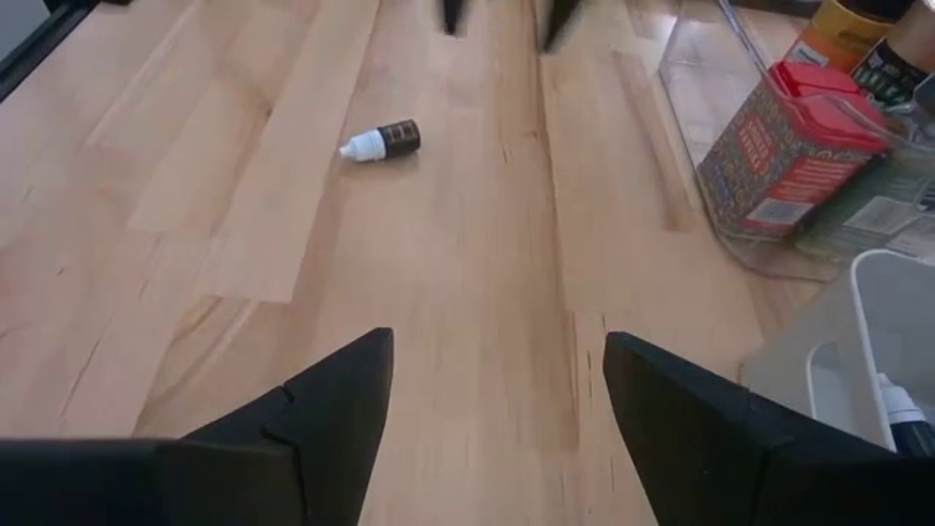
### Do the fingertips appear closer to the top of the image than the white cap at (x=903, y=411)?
Yes.

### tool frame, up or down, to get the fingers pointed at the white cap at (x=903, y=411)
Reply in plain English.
To aim directly at the white cap at (x=903, y=411), the end effector must shift, in its own frame, down.

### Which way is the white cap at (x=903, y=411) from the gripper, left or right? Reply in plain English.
For alignment with the white cap at (x=903, y=411), the direction of travel is right.

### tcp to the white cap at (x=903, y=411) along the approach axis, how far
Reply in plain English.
Along where the gripper points, the separation between its tips and the white cap at (x=903, y=411) is 90 mm.

